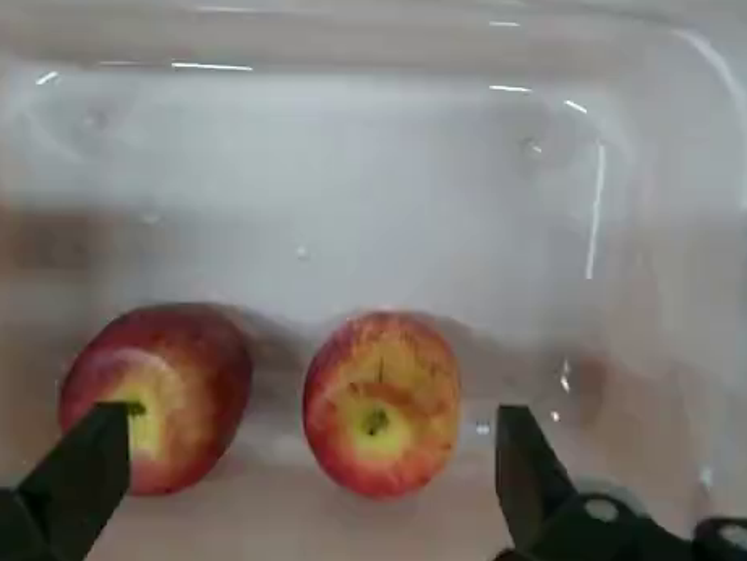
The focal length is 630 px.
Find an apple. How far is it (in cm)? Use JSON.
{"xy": [175, 362], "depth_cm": 24.6}
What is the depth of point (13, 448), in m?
0.313
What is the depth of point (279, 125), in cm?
29.3
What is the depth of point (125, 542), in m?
0.237
